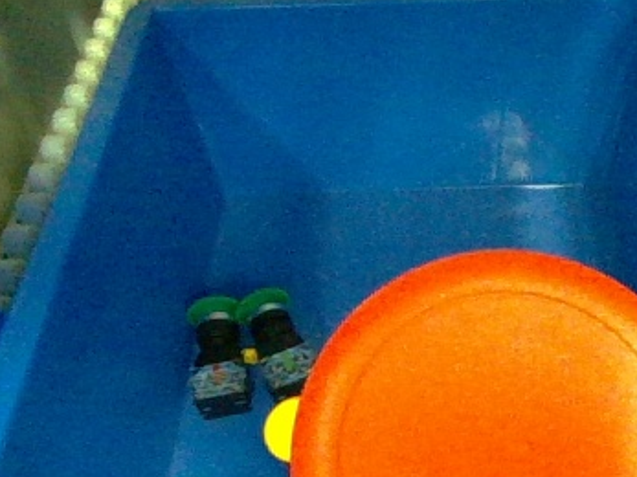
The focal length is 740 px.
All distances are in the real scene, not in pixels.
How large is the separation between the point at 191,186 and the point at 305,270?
100 mm

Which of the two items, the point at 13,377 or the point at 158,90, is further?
the point at 158,90

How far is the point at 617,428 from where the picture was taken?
0.192 ft

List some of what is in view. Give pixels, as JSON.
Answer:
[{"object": "yellow button", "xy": [283, 432]}, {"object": "blue bin", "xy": [55, 432]}]

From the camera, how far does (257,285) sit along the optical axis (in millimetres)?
549

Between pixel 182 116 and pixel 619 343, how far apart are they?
497 mm

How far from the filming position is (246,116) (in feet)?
1.825

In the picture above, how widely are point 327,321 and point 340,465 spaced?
0.459m

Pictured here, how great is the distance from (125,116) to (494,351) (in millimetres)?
414

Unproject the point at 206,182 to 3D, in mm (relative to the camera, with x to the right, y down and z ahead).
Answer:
(-82, -40, 572)

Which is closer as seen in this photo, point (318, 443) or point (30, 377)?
point (318, 443)

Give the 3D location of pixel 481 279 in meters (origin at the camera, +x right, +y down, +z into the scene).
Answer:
(0.015, 0.004, 0.064)

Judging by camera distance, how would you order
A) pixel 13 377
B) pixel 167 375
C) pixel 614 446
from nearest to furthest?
pixel 614 446, pixel 13 377, pixel 167 375

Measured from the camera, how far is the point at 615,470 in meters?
0.058

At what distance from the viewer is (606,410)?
0.059m

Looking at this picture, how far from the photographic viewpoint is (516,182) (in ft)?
1.896

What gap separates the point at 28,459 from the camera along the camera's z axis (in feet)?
1.053

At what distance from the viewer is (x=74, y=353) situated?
36.5cm
